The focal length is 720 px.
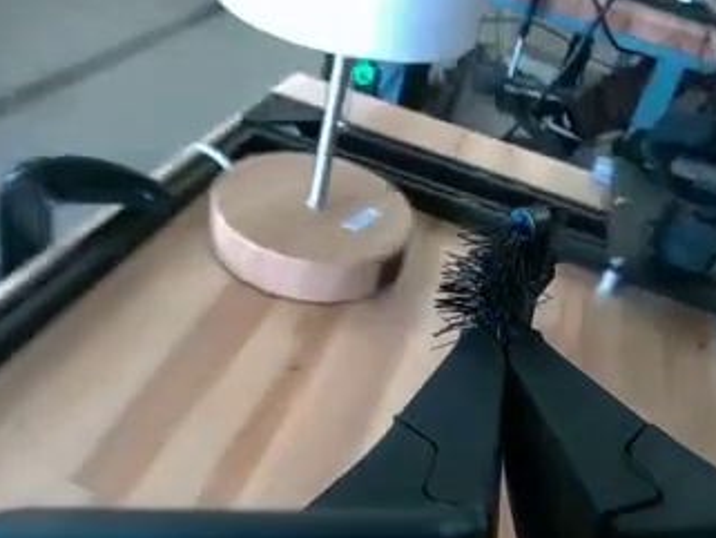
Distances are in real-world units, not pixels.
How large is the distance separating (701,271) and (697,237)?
0.097 feet

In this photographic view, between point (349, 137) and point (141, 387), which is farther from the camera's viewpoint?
point (349, 137)

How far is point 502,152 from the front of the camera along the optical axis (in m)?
0.680

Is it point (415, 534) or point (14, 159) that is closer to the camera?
point (415, 534)

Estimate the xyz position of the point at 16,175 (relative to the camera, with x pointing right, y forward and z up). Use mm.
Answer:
(-203, 459, 57)

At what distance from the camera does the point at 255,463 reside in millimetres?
369

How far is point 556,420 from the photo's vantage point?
75 mm

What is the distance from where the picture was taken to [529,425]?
0.270ft

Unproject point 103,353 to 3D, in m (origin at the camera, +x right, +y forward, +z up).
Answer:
(-0.135, 0.408, -0.045)

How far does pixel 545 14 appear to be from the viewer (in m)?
1.440

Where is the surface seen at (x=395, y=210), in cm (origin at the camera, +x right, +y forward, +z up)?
(2.8, 51.7, 4.2)

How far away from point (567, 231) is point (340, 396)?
26.5cm

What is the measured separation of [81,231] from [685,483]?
450 mm

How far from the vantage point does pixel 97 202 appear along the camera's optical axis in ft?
1.554

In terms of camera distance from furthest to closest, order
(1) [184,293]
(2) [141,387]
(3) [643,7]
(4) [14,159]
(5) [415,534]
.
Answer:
(4) [14,159] → (3) [643,7] → (1) [184,293] → (2) [141,387] → (5) [415,534]

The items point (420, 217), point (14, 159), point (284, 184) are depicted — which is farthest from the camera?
point (14, 159)

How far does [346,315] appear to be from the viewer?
0.468 metres

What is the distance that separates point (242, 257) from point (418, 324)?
12.0 centimetres

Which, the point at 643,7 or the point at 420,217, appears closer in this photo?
the point at 420,217

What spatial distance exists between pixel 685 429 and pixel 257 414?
26.4cm

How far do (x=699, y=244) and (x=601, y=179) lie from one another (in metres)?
0.151

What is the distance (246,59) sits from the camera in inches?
104.11

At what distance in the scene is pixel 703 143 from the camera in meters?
0.343
